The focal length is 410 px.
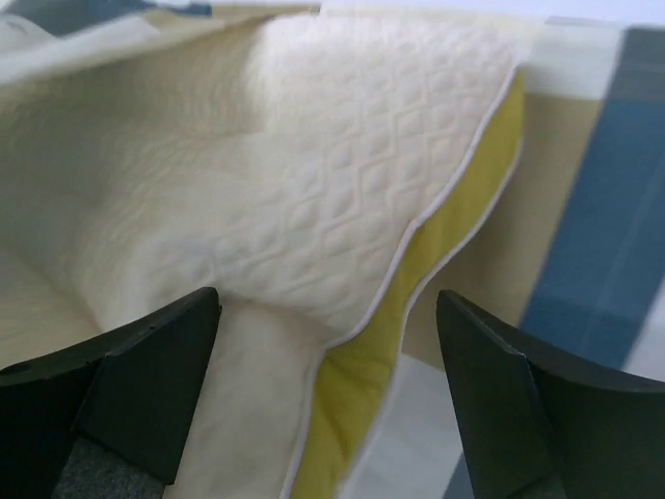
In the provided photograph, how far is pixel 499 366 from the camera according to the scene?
0.299ft

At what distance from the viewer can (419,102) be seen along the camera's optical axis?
173mm

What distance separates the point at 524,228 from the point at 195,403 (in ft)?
0.646

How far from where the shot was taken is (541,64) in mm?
233

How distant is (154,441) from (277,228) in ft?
0.256

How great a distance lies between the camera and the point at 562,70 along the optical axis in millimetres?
228

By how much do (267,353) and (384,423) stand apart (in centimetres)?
17.4

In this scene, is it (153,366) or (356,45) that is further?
(356,45)

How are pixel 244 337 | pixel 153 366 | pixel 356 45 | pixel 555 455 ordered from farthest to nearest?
pixel 356 45
pixel 244 337
pixel 153 366
pixel 555 455

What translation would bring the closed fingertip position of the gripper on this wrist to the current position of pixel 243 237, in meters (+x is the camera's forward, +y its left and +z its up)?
(0.001, 0.030, 0.022)

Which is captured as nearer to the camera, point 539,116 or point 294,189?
point 294,189

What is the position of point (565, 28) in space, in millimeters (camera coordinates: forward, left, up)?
(227, -126, 123)

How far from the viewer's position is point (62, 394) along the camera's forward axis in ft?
0.223

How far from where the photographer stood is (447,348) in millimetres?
136

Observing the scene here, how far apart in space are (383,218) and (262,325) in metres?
0.058

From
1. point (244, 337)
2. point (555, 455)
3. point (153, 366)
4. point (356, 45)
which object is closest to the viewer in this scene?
point (555, 455)

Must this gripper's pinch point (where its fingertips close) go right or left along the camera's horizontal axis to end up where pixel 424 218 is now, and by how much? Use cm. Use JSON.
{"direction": "right", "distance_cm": 3.6}

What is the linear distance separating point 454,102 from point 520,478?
14.1 cm

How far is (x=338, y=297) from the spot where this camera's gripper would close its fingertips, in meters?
0.008

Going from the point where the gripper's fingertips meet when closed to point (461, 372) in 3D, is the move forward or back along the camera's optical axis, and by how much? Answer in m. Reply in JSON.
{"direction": "back", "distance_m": 0.030}

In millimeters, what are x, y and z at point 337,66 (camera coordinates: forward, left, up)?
(196, 2, 87)

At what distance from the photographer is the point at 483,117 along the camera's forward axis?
16.9cm

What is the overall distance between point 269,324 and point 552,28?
0.750 feet

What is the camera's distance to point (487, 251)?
24.6 centimetres

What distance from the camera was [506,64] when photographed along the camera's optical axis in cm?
18.0

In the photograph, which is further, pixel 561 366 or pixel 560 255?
pixel 560 255

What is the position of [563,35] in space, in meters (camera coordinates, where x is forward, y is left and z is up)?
(0.228, -0.125, 0.119)
